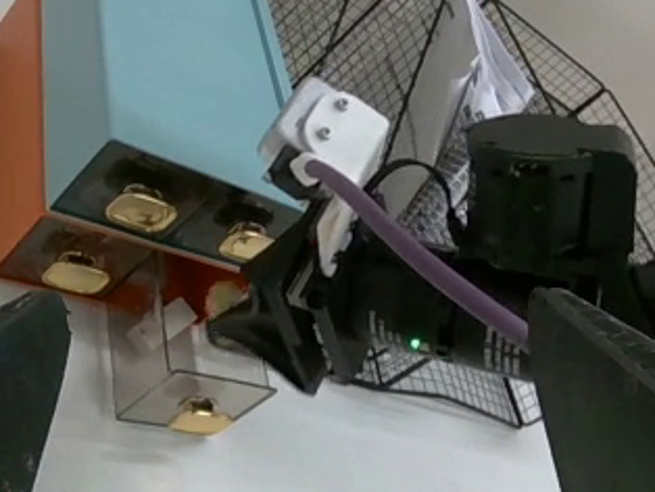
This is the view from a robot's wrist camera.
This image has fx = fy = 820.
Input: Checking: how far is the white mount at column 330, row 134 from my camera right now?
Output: 35 centimeters
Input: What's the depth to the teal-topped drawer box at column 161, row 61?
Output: 50 centimeters
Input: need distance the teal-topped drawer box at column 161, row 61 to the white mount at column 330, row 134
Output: 19 centimeters
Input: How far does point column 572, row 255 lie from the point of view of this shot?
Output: 34 centimeters
